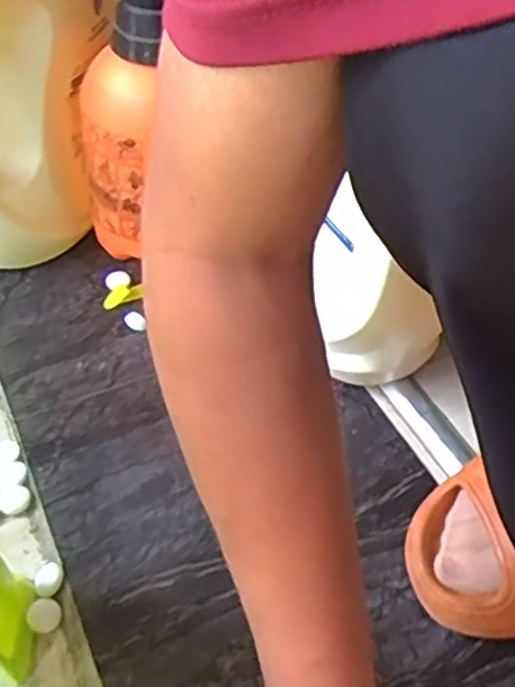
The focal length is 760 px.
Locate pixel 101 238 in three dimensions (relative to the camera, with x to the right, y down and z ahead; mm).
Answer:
(-139, -95, 690)

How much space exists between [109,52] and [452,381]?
381 millimetres

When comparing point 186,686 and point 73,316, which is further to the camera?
point 73,316

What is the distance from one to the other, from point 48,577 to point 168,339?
28.5 cm

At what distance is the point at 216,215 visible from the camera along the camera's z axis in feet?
0.762

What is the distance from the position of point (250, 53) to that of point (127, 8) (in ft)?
1.442

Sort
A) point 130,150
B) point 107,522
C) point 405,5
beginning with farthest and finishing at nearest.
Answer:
1. point 130,150
2. point 107,522
3. point 405,5

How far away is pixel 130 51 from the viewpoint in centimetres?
57.6

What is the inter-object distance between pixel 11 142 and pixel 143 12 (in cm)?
15.9

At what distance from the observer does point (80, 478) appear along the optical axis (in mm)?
548

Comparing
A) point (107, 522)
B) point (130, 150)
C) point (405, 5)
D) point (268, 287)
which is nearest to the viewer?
point (405, 5)

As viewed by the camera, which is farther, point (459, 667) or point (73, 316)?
point (73, 316)

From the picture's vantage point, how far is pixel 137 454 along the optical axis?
22.18 inches

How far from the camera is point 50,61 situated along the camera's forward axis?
607 millimetres

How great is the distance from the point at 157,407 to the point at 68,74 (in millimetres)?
284

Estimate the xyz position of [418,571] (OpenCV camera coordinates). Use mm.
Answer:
(100, 140, 475)

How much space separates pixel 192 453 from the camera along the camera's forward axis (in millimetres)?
289

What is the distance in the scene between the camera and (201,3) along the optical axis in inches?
6.87

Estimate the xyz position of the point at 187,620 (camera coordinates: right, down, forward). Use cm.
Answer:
(-4.1, 16.6, 48.1)

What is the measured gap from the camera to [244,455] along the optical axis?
0.926 feet

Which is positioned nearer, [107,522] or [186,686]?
[186,686]

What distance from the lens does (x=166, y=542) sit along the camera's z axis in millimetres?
518

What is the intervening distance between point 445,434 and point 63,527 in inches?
10.95
